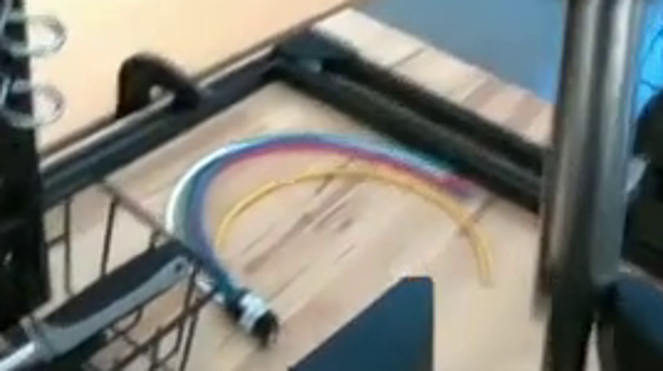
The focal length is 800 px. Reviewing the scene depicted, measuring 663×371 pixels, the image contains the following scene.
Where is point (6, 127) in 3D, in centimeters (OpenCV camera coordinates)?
(-15.6, -2.8, 41.5)

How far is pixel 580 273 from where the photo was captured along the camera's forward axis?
0.097 meters

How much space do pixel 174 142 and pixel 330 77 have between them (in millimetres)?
191

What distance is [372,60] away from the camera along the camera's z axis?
88.8cm

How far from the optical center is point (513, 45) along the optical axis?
3.313m

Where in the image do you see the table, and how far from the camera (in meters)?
(359, 322), 0.091 meters

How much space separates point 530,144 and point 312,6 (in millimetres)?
380

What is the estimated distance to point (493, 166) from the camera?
2.536ft

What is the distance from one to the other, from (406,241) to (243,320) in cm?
18.0

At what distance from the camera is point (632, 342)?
87 mm

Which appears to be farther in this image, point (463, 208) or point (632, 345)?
point (463, 208)

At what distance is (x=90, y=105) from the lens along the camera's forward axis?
2.510ft

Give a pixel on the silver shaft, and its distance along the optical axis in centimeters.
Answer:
(575,226), 9.5 centimeters

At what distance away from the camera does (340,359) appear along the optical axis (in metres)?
0.081

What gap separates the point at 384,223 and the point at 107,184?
229mm

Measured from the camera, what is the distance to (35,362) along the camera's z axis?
0.442 m

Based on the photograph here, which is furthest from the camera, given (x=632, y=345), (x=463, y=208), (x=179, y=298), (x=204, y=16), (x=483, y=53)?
(x=483, y=53)

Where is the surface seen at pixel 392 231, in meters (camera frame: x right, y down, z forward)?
(0.054, 0.039, 0.691)
